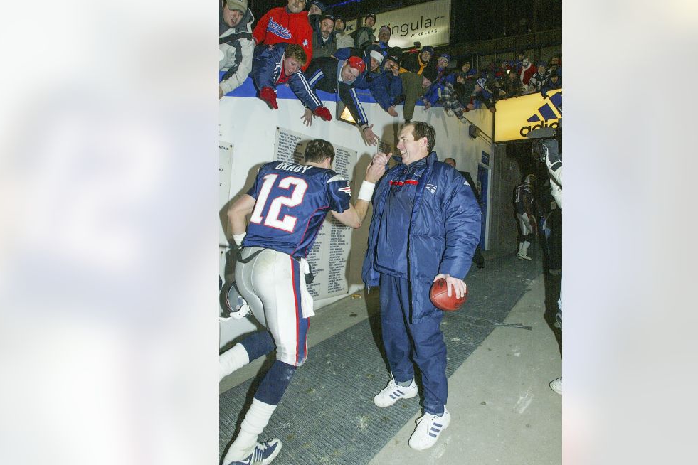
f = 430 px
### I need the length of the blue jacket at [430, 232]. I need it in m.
0.87

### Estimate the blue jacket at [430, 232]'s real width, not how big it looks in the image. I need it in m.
0.59

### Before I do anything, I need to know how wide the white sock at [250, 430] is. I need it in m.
0.09

